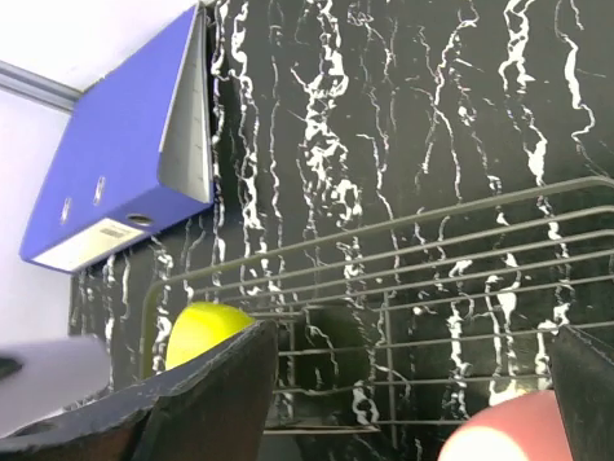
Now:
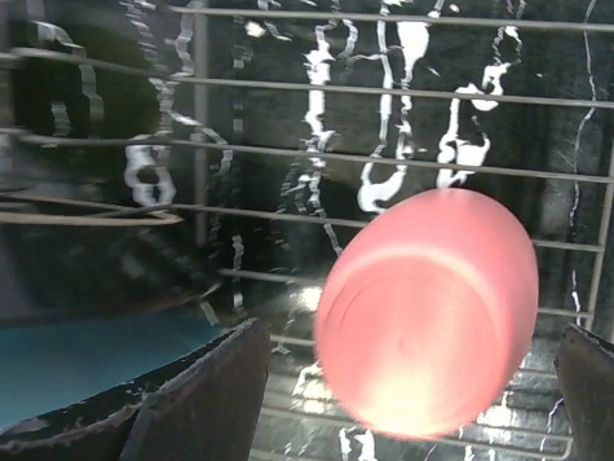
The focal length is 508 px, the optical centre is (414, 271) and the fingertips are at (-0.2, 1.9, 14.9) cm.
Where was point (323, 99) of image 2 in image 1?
[460, 344]
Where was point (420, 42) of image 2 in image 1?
[511, 301]
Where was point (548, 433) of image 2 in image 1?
out of view
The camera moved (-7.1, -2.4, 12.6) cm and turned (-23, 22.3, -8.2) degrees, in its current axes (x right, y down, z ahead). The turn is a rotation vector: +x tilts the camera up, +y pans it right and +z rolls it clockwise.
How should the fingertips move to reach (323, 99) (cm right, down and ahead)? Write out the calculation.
In image 1: (460, 344)
Lens distortion: small
With the camera's turn undone = (460, 344) rotated by (23, -22.3, 8.2) degrees = (258, 124)
Parallax in x = 258 - 323 = -65 px
Pixels from centre = 258 - 414 = -156 px
Depth = (focal length · move right - pixels from centre · move ahead) / parallax = (508 · (-7.1) - (-156) · 12.6) / (-65) = (-3606.8 - (-1965.6)) / (-65) = -1641.2 / (-65) = 25.2 cm
Right of the camera = (x - centre x) · depth / focal length = (323 - 414) · 25.2 / 508 = -4.5 cm
Down from the camera = (y - centre y) · depth / focal length = (99 - 271) · 25.2 / 508 = -8.5 cm
From the fingertips = (right, down, depth) - fingertips = (-4.5, -8.5, 25.2) - (-0.2, 1.9, 14.9) = (-4.3, -10.4, 10.3) cm
Between the fingers? no
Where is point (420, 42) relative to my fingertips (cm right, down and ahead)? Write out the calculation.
In image 1: (511, 301)
Lens distortion: small
With the camera's turn undone = (511, 301) rotated by (23, -22.3, 8.2) degrees = (319, 87)
Parallax in x = 319 - 420 = -101 px
Pixels from centre = 319 - 414 = -95 px
Depth = (focal length · move right - pixels from centre · move ahead) / parallax = (508 · (-7.1) - (-95) · 12.6) / (-101) = (-3606.8 - (-1197)) / (-101) = -2409.8 / (-101) = 23.9 cm
Right of the camera = (x - centre x) · depth / focal length = (420 - 414) · 23.9 / 508 = 0.3 cm
Down from the camera = (y - centre y) · depth / focal length = (42 - 271) · 23.9 / 508 = -10.8 cm
From the fingertips = (right, down, depth) - fingertips = (0.3, -10.8, 23.9) - (-0.2, 1.9, 14.9) = (0.5, -12.7, 9.0) cm
Between the fingers? no
